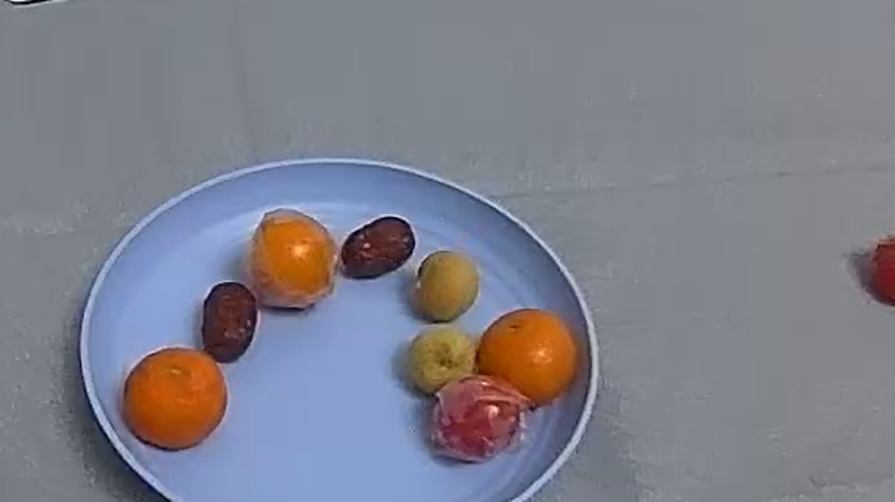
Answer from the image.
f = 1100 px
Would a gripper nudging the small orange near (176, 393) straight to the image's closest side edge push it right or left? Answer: left
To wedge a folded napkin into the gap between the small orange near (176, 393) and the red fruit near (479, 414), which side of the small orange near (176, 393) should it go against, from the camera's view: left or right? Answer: right
